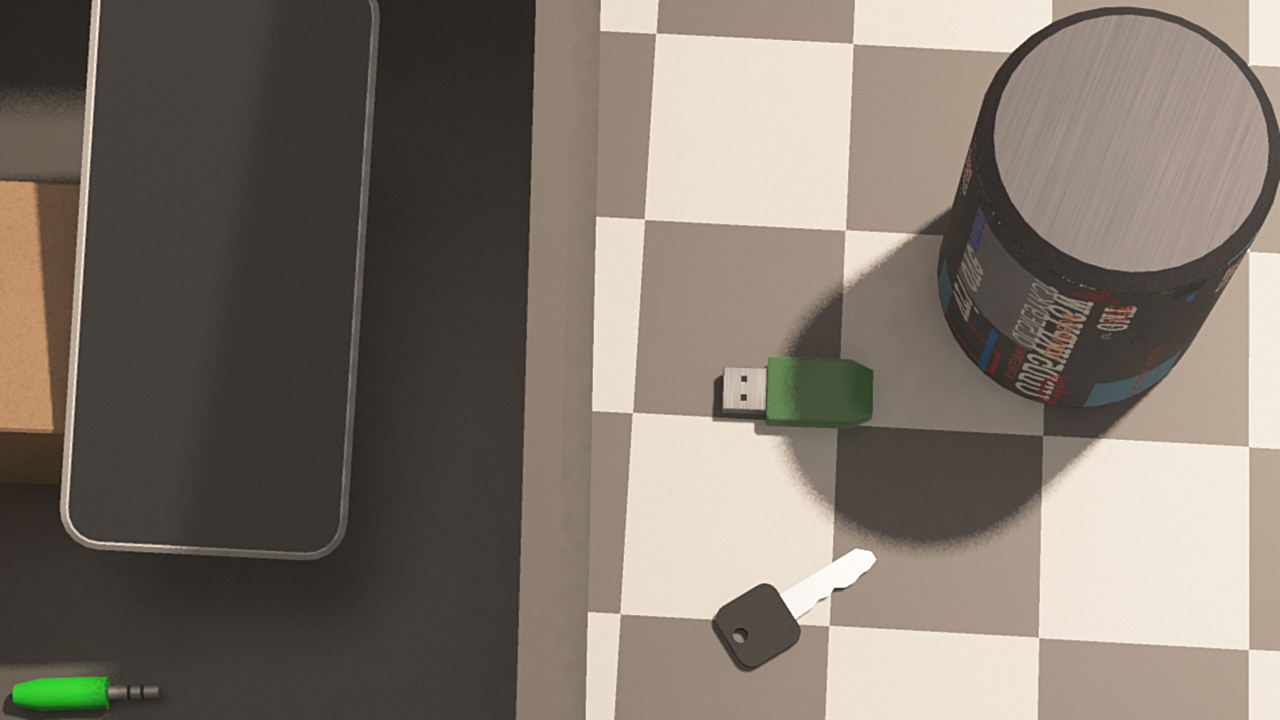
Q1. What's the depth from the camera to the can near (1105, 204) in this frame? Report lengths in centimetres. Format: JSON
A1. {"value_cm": 70.5}

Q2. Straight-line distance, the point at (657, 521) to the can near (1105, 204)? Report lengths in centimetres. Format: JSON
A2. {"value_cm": 16.2}

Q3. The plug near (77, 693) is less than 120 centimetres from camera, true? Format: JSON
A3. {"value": true}

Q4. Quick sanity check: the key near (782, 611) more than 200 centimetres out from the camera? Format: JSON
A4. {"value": false}

